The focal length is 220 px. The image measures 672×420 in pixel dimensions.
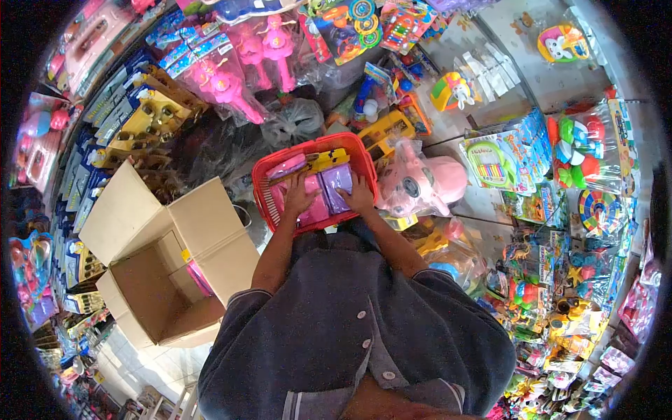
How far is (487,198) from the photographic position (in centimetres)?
110.7

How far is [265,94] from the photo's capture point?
3.539 feet

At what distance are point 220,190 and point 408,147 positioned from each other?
68.3 cm

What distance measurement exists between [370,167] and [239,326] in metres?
0.64

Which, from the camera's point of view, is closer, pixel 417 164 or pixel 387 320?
pixel 387 320

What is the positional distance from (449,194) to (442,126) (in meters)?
0.43

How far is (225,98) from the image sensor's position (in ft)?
1.39

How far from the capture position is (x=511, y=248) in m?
0.78

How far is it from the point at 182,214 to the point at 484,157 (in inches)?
36.80

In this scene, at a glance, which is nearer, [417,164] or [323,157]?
[417,164]

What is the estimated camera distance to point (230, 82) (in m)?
0.40

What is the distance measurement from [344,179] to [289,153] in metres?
0.21

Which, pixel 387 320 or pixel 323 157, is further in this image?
pixel 323 157

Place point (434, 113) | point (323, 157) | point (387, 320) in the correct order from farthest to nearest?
point (434, 113) → point (323, 157) → point (387, 320)

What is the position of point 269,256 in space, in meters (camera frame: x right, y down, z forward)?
(-0.164, 0.095, 0.488)

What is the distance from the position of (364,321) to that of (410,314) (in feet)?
0.21

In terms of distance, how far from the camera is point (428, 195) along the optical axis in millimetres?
775

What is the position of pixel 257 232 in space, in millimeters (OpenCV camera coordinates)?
(-594, 123, 1493)

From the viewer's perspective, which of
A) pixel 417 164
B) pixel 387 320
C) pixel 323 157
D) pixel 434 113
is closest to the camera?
pixel 387 320

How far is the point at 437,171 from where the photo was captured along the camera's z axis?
95.6cm

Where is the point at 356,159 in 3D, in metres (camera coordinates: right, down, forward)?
(0.065, -0.200, 0.751)

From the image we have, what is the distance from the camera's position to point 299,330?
0.24 m

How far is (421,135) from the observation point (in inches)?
47.60
